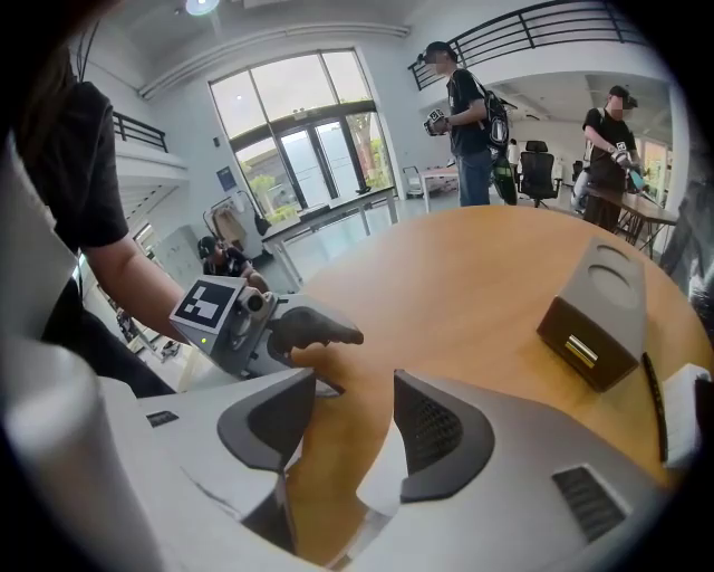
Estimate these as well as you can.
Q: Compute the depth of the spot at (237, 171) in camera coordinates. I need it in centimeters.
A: 291.2
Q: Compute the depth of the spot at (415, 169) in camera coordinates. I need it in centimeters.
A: 430.5
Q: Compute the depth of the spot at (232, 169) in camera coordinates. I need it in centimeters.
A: 284.1
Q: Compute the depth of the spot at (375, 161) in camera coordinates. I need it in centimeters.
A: 424.3
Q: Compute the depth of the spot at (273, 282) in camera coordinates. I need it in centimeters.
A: 295.6
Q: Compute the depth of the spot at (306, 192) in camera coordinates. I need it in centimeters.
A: 399.7
